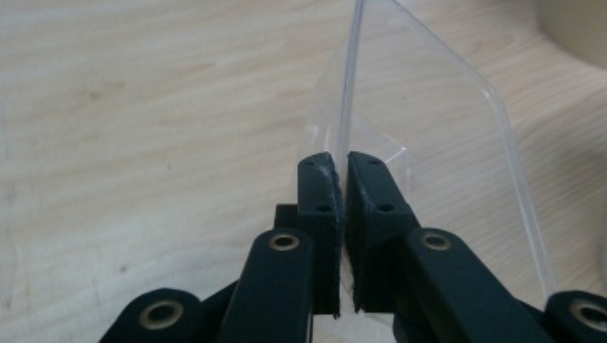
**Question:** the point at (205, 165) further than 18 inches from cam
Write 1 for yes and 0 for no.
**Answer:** 0

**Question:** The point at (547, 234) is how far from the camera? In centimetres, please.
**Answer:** 23.4 centimetres, roughly.

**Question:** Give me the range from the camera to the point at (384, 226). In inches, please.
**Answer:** That's 3.1 inches.

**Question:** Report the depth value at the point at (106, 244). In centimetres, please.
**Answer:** That's 20.4 centimetres.

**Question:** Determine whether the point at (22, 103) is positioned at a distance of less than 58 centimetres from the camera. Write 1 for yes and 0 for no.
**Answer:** 1

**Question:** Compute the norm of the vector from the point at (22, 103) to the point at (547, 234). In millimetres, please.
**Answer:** Roughly 371 millimetres.

